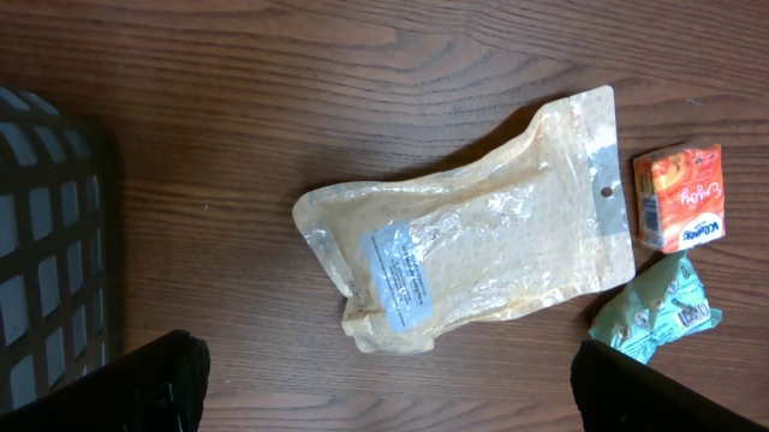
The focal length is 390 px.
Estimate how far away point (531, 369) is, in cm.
33.7
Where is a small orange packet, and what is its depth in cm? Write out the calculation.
Pixel: (679, 175)
Endpoints: (676, 147), (685, 249)
Span in the image = √((685 - 676)² + (249 - 147)²) = 102 px
Actual span ≈ 7.7 cm
Distance from the camera = focal length · actual span / span in the image = 390 · 7.7 / 102 = 29.4 cm
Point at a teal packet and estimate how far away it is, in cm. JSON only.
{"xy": [661, 311], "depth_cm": 29.8}
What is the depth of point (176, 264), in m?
0.279
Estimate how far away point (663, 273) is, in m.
0.305
